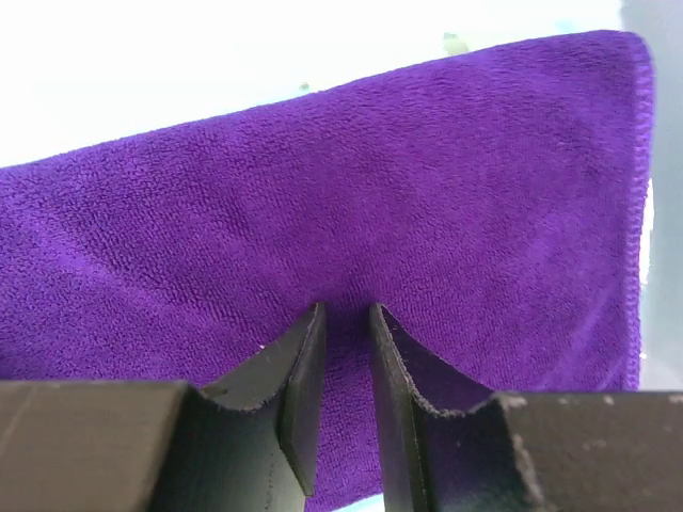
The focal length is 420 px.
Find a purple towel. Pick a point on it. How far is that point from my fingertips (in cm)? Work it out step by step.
Where the fingertips would meet: at (346, 313), depth ≈ 14.9 cm
Purple towel: at (463, 192), depth ≈ 13.8 cm
Ahead = object depth − fingertip depth = 13.8 − 14.9 = -1.1 cm
Right of the fingertips ≈ 3.9 cm
Down from the fingertips ≈ -4.1 cm
Straight-line distance = √(ahead² + right² + down²) = √((-1.1)² + 3.9² + (-4.1)²) = 5.8 cm
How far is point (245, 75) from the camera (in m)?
0.131
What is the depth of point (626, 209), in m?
0.152
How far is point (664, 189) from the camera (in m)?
0.172
